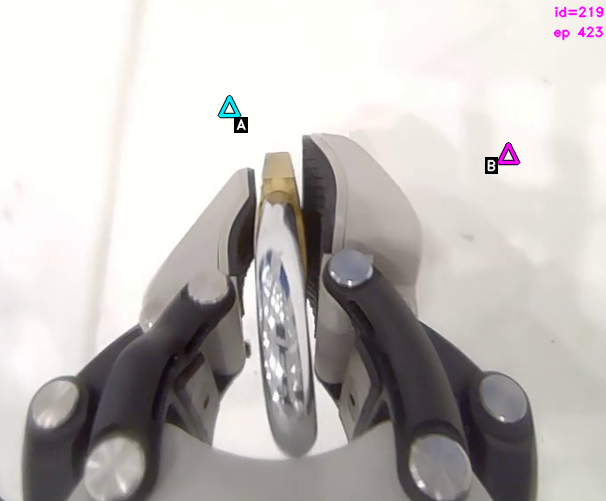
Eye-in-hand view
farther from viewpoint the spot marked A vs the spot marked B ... The spot marked A
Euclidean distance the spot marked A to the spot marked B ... 4 inches
